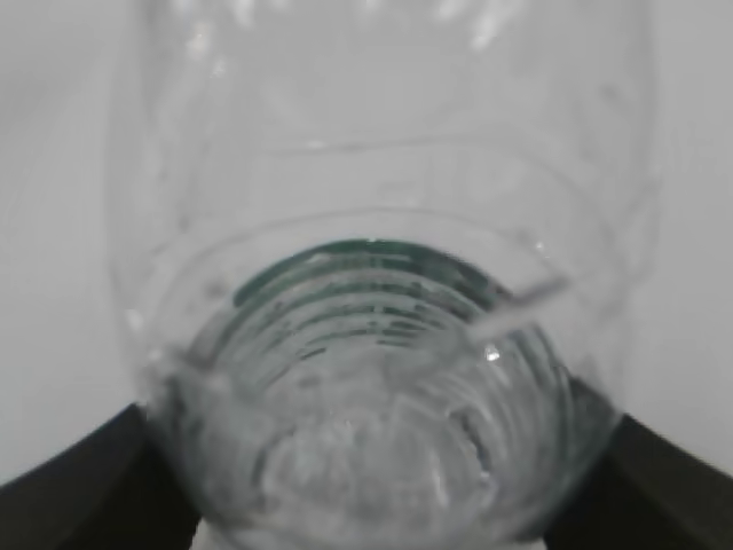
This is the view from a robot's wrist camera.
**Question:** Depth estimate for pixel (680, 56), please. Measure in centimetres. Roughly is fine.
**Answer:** 30 centimetres

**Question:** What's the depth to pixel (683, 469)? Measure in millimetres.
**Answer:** 77 millimetres

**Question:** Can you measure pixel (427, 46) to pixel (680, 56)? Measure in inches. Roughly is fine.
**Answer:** 5 inches

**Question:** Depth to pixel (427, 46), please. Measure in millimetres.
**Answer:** 320 millimetres

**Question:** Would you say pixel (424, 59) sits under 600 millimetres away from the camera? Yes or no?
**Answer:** yes

